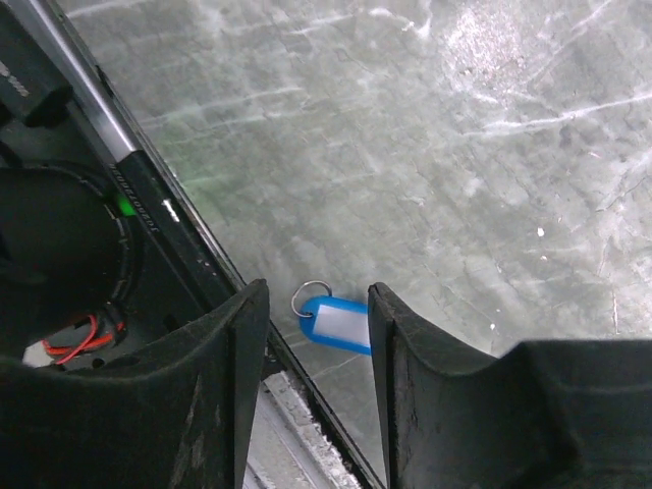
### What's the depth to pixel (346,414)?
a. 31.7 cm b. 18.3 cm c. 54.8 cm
b.

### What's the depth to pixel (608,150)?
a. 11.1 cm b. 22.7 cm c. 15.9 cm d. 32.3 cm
c.

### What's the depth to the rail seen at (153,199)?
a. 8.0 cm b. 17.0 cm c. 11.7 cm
b.

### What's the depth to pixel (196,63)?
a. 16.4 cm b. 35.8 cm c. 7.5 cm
a.

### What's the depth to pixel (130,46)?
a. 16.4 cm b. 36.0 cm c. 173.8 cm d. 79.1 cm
a.

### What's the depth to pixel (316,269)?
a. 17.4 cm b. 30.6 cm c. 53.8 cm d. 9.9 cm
a.

